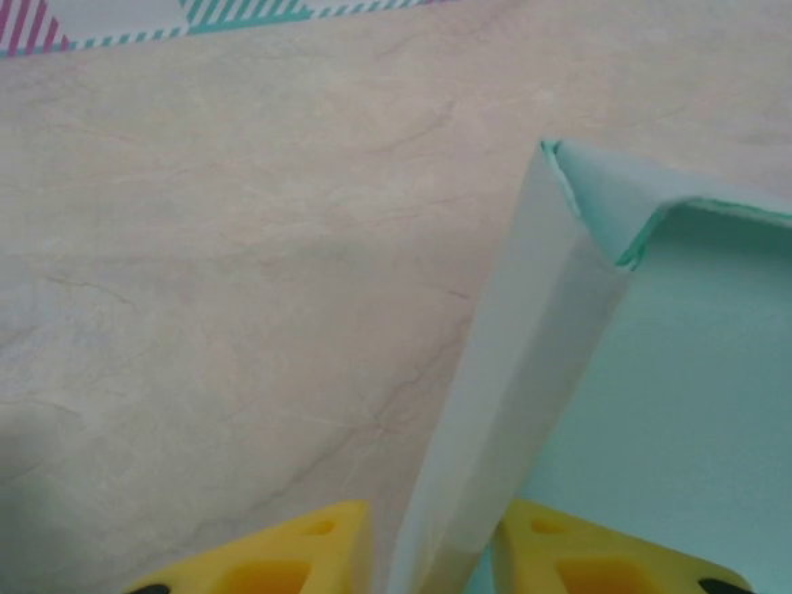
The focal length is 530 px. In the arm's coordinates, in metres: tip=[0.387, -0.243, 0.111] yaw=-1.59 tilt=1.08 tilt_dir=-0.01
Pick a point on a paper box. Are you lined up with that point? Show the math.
Paper box: pixel (661, 383)
Going straight down, the gripper lands at: (430, 528)
Error right in the picture ~ 0.059 m
Error up in the picture ~ 0.042 m
Picture right, in the arm's axes = (cos(yaw), sin(yaw)) = (cos(-1.59), sin(-1.59)) = (-0.019, -1.000)
Picture up, in the arm's axes = (-sin(yaw), cos(yaw)) = (1.000, -0.019)
Move = error right * picture right + error up * picture up = 0.059 * (-0.019, -1.000) + 0.042 * (1.000, -0.019) = (0.041, -0.060) m
Goal = tip + move = (0.387, -0.243) + (0.041, -0.060) = (0.428, -0.303) m
Length of the move = sqrt(0.041**2 + (-0.060)**2) = 0.073 m
Lined up (within 0.02 m)? 0.073 >= 0.02, so no
